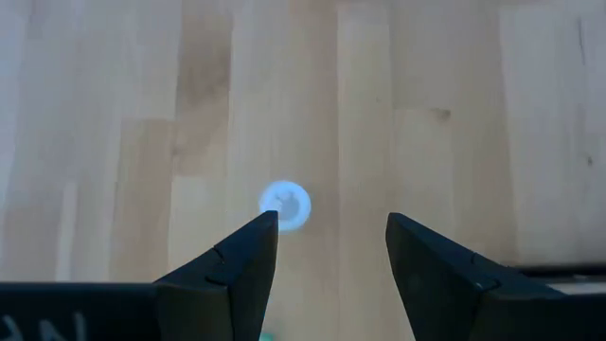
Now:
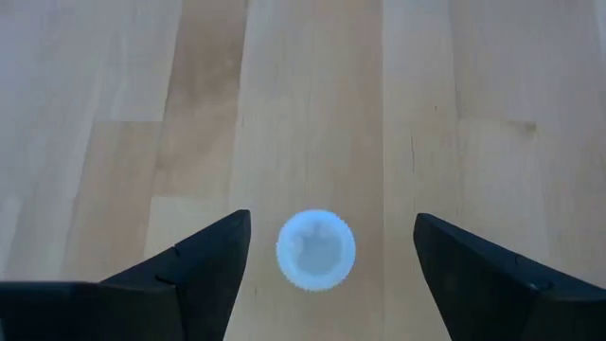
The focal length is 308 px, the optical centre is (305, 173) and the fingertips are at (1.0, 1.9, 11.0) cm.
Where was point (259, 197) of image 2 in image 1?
[250, 174]
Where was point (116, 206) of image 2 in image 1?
[146, 186]
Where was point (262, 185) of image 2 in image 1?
[251, 164]
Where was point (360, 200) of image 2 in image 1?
[318, 173]
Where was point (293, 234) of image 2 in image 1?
[269, 197]
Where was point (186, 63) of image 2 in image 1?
[188, 70]
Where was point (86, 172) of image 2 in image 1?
[121, 162]
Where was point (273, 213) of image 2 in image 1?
[258, 185]
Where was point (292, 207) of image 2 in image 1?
[271, 180]
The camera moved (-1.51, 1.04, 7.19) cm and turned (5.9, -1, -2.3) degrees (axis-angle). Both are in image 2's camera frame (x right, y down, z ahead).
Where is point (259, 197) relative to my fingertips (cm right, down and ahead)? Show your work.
Match in image 1: (250, 174)
Lens distortion: small
With the camera's turn undone = (250, 174) rotated by (-5.9, 1, 2.3) degrees = (255, 204)
Parallax in y = 204 - 197 = 7 px, too small to triangulate
Depth ≈ 18.6 cm
Right of the camera = (x - centre x) · depth / focal length = (259 - 305) · 18.6 / 308 = -2.8 cm
Down from the camera = (y - centre y) · depth / focal length = (197 - 173) · 18.6 / 308 = 1.4 cm
From the fingertips = (right, down, depth) - fingertips = (-2.8, 1.4, 18.6) - (1.0, 1.9, 11.0) = (-3.8, -0.5, 7.6) cm
Between the fingers? no
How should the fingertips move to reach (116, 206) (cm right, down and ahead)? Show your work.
Match in image 1: (146, 186)
Lens distortion: small
With the camera's turn undone = (146, 186) rotated by (-5.9, 1, 2.3) degrees = (150, 211)
Parallax in x = 150 - 116 = 34 px
Pixels from centre = 150 - 305 = -155 px
Depth = (focal length · move right - pixels from centre · move ahead) / parallax = (308 · (-1.51) - (-155) · 7.19) / 34 = (-465.08 - (-1114.45)) / 34 = 649.37 / 34 = 19.1 cm
Right of the camera ≈ -11.9 cm
Down from the camera ≈ 2.1 cm
From the fingertips = (right, down, depth) - fingertips = (-11.9, 2.1, 19.1) - (1.0, 1.9, 11.0) = (-12.9, 0.2, 8.1) cm
Between the fingers? no
